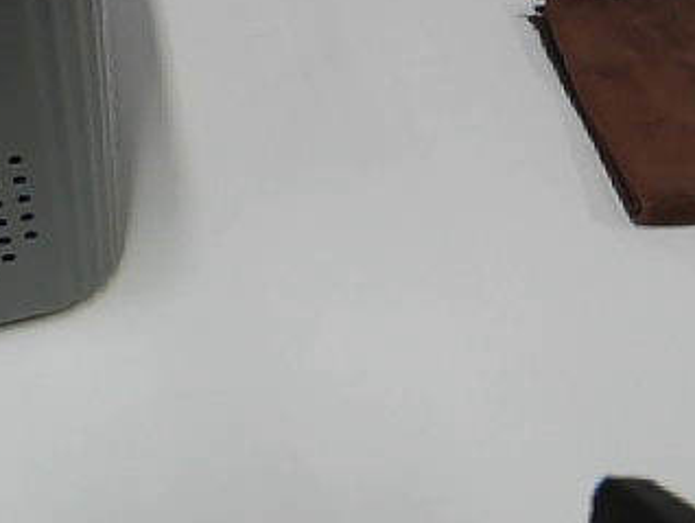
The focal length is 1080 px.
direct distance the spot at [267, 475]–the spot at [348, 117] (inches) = 7.7
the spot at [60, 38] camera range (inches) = 12.6
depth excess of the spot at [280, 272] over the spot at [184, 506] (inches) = 2.9
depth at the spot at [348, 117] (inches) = 20.4
